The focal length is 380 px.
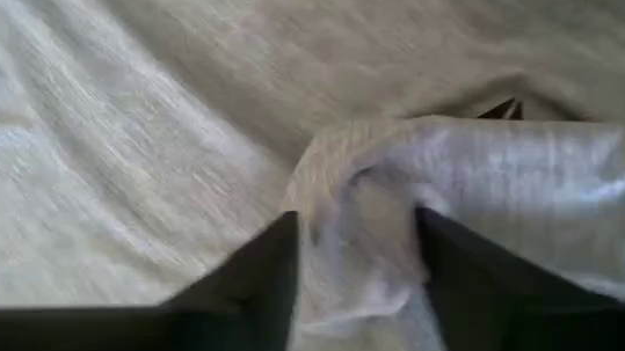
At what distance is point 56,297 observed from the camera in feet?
0.630

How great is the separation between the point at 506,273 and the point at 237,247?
11.1 cm

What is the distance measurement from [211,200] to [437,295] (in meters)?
0.103

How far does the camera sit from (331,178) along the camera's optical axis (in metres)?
0.114

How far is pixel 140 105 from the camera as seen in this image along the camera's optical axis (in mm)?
179

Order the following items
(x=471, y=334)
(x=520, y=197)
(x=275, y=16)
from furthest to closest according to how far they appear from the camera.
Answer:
(x=275, y=16), (x=520, y=197), (x=471, y=334)

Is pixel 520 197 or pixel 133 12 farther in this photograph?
pixel 133 12

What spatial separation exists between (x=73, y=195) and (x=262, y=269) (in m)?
0.166

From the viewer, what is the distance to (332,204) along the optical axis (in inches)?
4.40

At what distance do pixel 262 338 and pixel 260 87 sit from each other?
0.354 feet

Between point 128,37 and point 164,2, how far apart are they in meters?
0.026

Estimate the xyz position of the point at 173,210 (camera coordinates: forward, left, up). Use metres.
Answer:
(0.170, 0.062, -0.016)

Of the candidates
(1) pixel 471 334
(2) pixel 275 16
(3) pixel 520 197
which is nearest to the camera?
(1) pixel 471 334

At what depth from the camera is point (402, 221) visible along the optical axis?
0.109m

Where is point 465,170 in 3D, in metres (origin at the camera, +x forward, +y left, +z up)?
(0.109, -0.045, 0.001)

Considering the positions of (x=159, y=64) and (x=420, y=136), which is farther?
(x=159, y=64)

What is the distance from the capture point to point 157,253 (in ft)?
0.564

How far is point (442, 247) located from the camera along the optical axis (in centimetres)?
8.5

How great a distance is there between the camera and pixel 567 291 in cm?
6.0

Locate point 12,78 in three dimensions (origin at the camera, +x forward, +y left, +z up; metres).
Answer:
(0.218, 0.174, 0.056)

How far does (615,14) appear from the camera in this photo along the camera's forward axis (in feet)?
0.346

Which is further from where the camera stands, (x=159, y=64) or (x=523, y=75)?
(x=159, y=64)

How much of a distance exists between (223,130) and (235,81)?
0.069 ft
